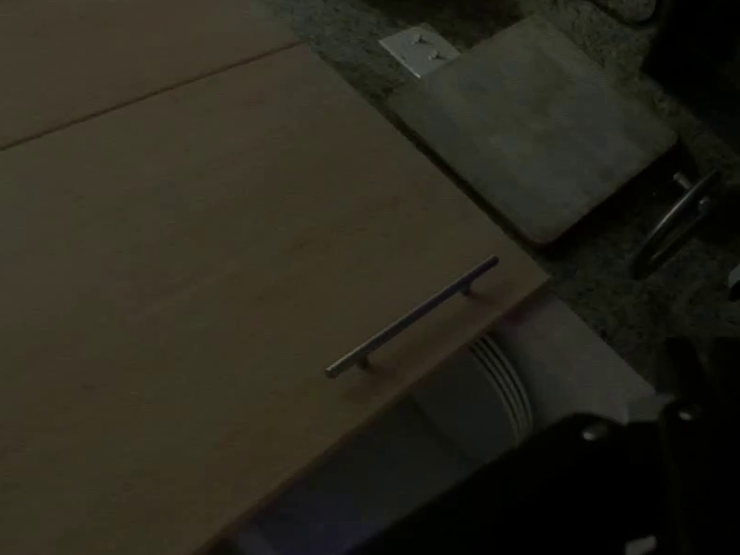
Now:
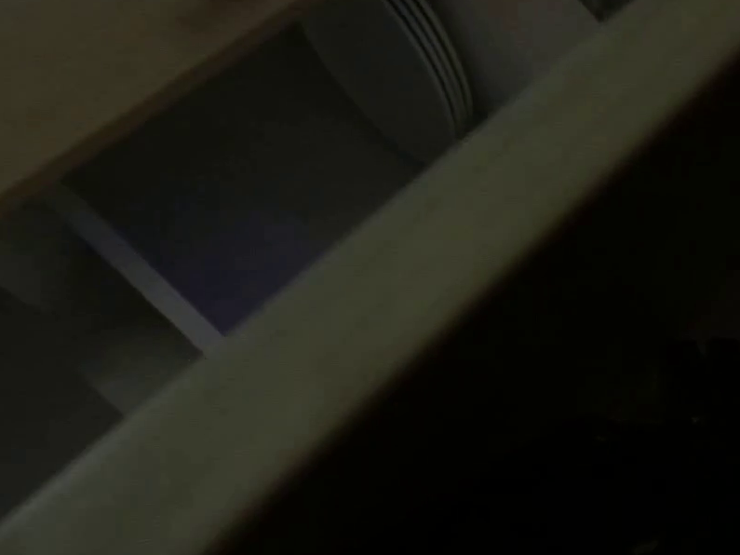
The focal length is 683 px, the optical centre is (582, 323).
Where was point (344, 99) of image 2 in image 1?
[429, 421]
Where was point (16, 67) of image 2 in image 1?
[239, 440]
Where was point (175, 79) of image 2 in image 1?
[346, 442]
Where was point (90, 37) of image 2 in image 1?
[291, 415]
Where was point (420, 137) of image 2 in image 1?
[492, 453]
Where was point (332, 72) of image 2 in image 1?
[423, 402]
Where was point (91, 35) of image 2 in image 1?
[291, 414]
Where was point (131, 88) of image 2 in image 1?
[316, 451]
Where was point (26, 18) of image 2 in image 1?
[249, 404]
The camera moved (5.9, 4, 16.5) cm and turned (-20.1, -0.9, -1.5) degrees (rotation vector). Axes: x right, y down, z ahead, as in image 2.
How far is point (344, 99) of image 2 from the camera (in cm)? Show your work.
Same point in image 1: (429, 421)
Lens distortion: small
Corrected for the turn = (429, 421) rotated by (20.1, 0.9, 1.5) degrees = (439, 175)
Disparity in x = 439 - 344 = 95 px
Pixels from centre = 439 - 582 = -143 px
Depth = (focal length × move right - pixels from centre × move ahead) / disparity = (683 × 5.9 - (-143) × 16.5) / 95 = (4029.7 - (-2359.5)) / 95 = 6389.2 / 95 = 67.3 cm
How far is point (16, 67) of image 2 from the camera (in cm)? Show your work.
Same point in image 1: (239, 440)
Lens distortion: small
Corrected for the turn = (239, 440) rotated by (20.1, 0.9, 1.5) degrees = (251, 189)
Disparity in x = 251 - 16 = 235 px
Pixels from centre = 251 - 582 = -331 px
Depth = (focal length × move right - pixels from centre × move ahead) / disparity = (683 × 5.9 - (-331) × 16.5) / 235 = (4029.7 - (-5461.5)) / 235 = 9491.2 / 235 = 40.4 cm
